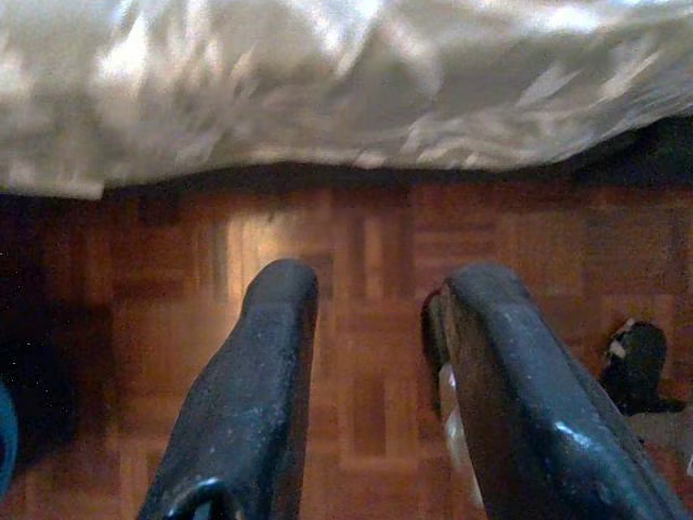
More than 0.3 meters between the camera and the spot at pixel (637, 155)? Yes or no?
yes

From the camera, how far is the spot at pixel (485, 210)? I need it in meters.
0.67 meters

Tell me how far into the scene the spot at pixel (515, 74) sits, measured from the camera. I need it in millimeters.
288 millimeters

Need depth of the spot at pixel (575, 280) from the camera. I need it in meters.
0.66 meters

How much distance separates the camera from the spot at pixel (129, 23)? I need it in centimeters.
27 centimeters

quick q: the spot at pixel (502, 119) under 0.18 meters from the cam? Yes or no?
no

